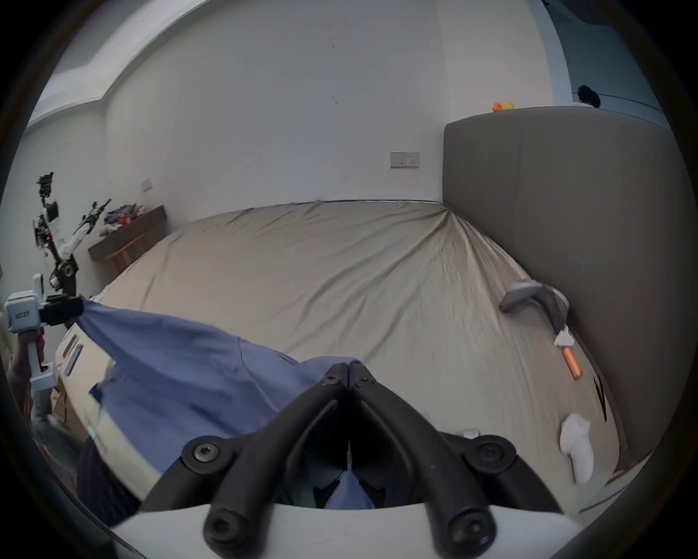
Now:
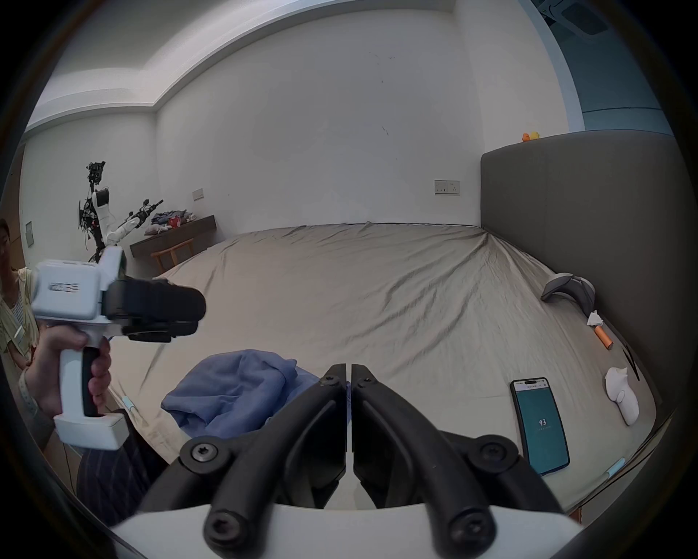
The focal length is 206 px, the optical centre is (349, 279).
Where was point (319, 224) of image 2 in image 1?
[266, 205]
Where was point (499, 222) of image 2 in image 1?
[463, 200]
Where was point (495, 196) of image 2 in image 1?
[458, 171]
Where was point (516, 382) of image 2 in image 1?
hidden
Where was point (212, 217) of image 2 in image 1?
[161, 208]
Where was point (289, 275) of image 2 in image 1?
[217, 279]
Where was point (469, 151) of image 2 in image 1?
[431, 120]
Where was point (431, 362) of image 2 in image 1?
hidden
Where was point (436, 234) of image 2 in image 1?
[387, 215]
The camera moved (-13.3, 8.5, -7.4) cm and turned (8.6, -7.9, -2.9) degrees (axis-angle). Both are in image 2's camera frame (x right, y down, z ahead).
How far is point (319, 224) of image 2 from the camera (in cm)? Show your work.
Match in image 1: (266, 205)
Lens distortion: too large to triangulate
Depth by eye ≈ 147.4 cm
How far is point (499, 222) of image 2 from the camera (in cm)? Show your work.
Match in image 1: (463, 200)
Lens distortion: too large to triangulate
Depth by eye ≈ 90.5 cm
